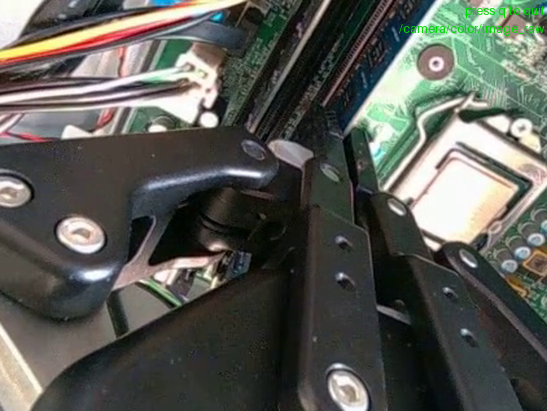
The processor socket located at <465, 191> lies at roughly 7.3 inches from the camera.
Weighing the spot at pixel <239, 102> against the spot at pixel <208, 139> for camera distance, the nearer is the spot at pixel <208, 139>.
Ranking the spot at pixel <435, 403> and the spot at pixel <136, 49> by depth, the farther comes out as the spot at pixel <136, 49>.
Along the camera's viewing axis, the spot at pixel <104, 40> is 4.6 inches out.
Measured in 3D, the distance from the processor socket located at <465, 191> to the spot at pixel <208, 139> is 4.3 inches.
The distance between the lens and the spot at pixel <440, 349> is 3.2 inches.
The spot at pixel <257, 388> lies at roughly 2.8 inches from the camera.
